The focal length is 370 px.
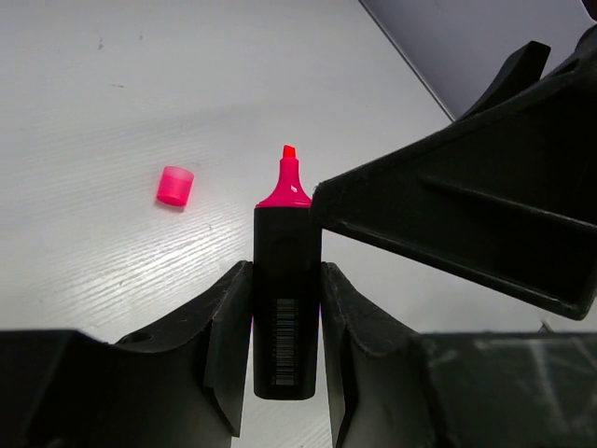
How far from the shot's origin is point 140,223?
0.984 ft

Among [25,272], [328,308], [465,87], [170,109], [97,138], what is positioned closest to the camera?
[328,308]

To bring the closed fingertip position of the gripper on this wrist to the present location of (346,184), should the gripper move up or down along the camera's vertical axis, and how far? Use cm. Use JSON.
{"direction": "up", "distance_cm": 3.0}

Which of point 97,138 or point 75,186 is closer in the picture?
point 75,186

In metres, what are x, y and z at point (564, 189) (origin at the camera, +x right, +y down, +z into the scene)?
(0.077, -0.012, 0.105)

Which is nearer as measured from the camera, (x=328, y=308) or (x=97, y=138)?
(x=328, y=308)

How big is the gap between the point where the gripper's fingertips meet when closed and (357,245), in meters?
0.25

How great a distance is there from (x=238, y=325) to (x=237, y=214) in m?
0.27

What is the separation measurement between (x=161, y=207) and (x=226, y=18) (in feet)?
0.95

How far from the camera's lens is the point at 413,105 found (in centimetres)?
55.8

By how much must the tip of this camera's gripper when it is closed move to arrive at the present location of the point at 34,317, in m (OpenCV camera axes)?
(-0.172, 0.043, 0.092)

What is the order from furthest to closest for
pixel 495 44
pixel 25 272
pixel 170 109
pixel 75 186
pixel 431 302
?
pixel 495 44, pixel 431 302, pixel 170 109, pixel 75 186, pixel 25 272

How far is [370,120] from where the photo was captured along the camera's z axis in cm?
49.4

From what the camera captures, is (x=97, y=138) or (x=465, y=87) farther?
(x=465, y=87)

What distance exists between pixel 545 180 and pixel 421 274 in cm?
31.5

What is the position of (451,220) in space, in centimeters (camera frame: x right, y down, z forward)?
(4.5, -0.3, 11.0)

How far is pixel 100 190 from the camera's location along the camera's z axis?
0.975ft

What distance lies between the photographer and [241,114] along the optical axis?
0.40 m

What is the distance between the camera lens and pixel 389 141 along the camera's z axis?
49.1cm

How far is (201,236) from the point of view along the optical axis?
0.32m

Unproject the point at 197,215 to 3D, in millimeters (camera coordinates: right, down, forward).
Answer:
(-93, -13, 325)

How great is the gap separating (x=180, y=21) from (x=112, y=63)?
0.11 meters

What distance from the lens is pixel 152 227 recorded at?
11.91 inches

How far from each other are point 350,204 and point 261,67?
1.278 ft

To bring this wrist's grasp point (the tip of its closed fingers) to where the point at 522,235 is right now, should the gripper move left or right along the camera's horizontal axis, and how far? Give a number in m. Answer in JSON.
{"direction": "right", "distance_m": 0.071}

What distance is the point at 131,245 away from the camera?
0.949 feet

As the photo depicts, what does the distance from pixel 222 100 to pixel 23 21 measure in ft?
0.62
